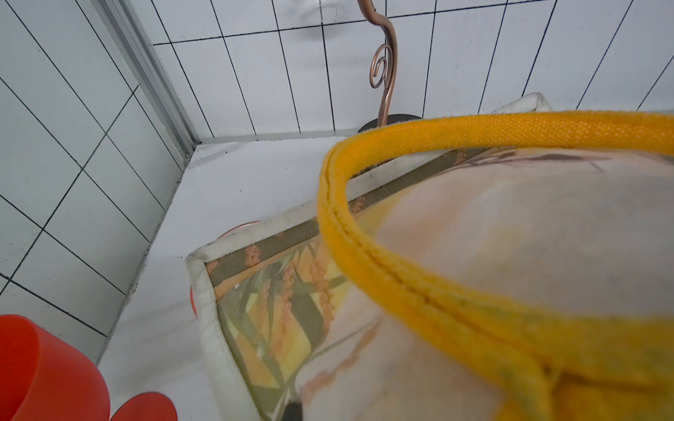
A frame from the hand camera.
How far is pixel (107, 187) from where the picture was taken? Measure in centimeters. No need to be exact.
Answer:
Approx. 39 centimeters.
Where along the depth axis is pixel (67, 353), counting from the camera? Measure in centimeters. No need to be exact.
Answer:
Approx. 18 centimeters.
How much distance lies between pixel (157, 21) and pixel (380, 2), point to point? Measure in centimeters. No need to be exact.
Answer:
Approx. 28 centimeters.
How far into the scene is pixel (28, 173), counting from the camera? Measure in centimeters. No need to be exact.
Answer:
Approx. 30 centimeters.
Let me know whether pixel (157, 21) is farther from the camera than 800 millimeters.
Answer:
No.
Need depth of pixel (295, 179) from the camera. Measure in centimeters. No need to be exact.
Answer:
Approx. 44 centimeters.
